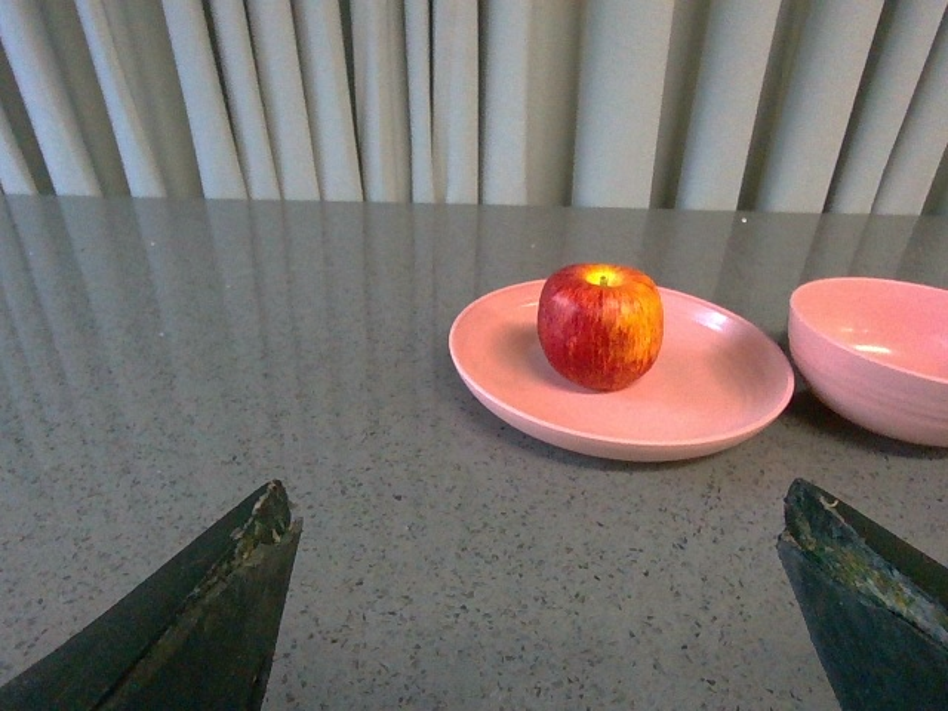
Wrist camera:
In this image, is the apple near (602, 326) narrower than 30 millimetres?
no
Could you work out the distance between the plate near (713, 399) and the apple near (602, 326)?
83 millimetres
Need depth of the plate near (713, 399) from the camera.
335 millimetres
